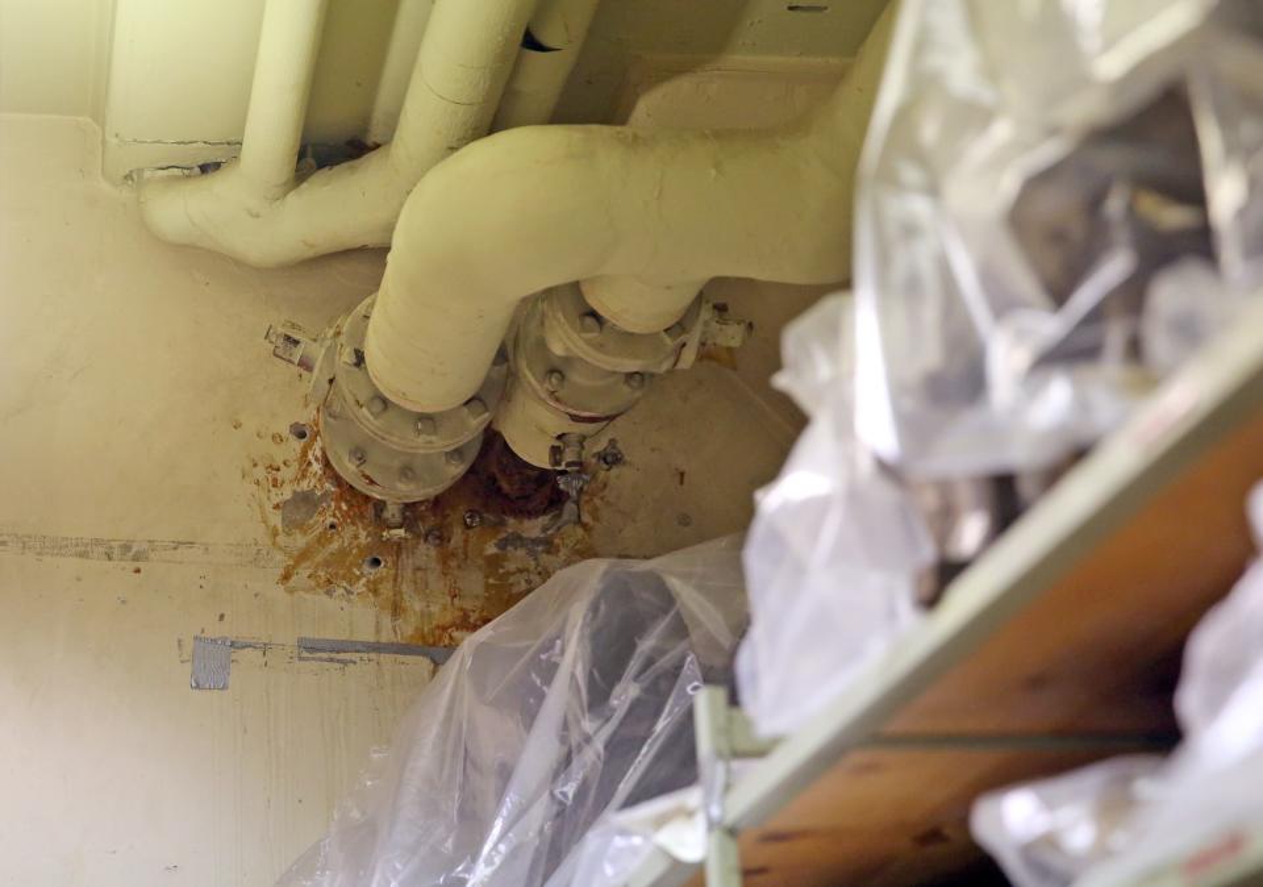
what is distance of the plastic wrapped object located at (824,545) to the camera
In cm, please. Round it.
191 cm
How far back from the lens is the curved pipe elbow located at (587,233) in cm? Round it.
281 cm
